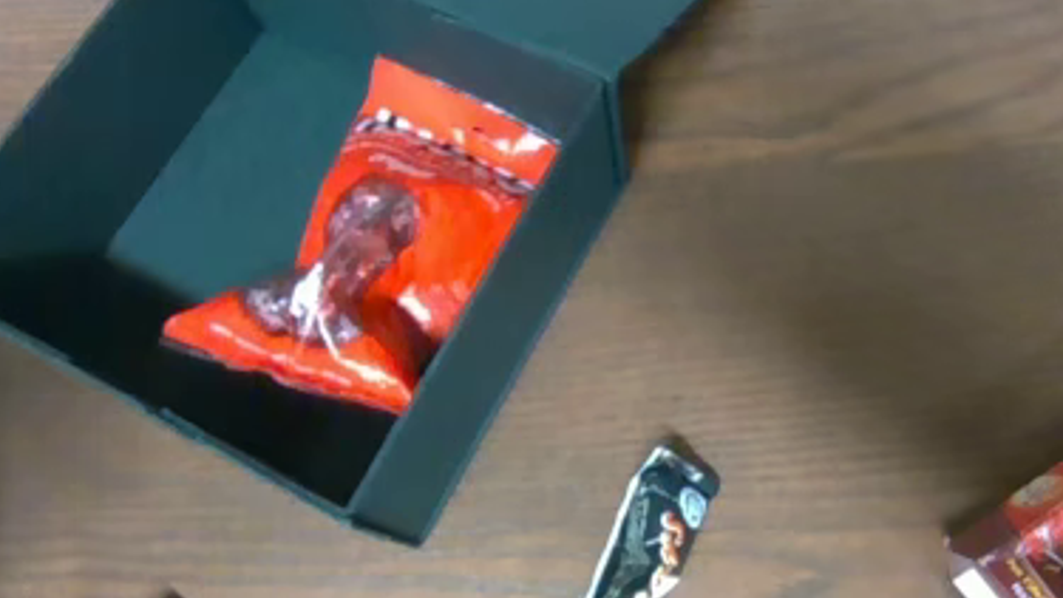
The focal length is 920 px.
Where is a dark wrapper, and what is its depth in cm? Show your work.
Location: (673, 488)
Edges: (608, 544), (680, 572)
Span in pixels = √((680 − 608)² + (572 − 544)²) = 77 px
Physical span ≈ 3.0 cm
Depth = focal length × physical span ÷ span in pixels = 920 × 3.0 ÷ 77 = 35.8 cm
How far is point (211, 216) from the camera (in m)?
0.408
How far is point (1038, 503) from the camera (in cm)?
33.1
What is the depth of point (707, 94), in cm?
42.2
